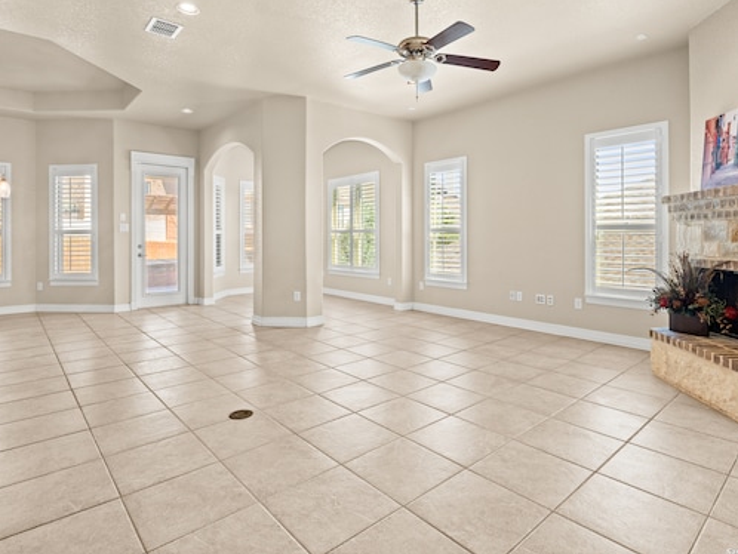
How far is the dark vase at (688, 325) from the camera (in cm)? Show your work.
Endpoints: (668, 320), (709, 328)
Real size ≈ 33.6 cm
Size in the image = √((709 - 668)² + (328 - 320)²) = 42 px
Focal length ≈ 450 px
Depth = focal length × real size / size in the image = 450 × 33.6 / 42 = 360.0 cm
